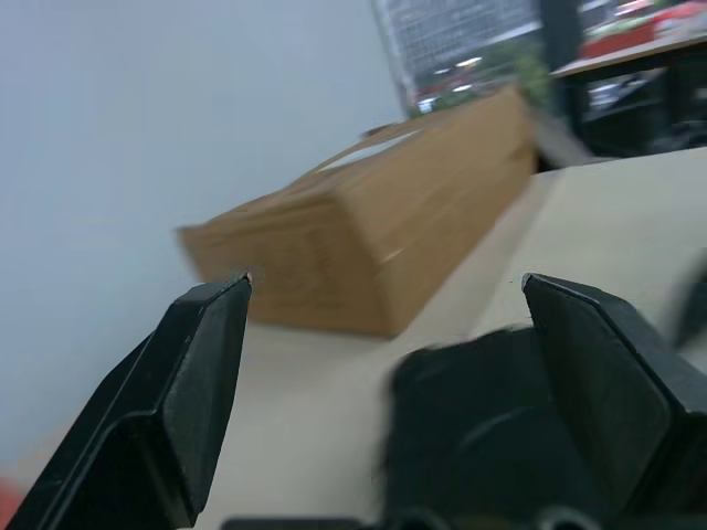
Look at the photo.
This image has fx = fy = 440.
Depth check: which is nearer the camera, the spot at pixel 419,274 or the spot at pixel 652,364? the spot at pixel 652,364
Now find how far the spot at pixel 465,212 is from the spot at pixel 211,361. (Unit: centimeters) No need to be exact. around 41 cm
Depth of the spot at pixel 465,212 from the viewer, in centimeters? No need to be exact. around 45 cm
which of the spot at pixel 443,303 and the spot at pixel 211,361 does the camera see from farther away the spot at pixel 443,303
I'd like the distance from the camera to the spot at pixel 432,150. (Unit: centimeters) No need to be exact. around 42 cm
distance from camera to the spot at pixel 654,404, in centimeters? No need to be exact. around 6 cm
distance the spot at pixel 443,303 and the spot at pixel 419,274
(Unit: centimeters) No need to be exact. around 4 cm
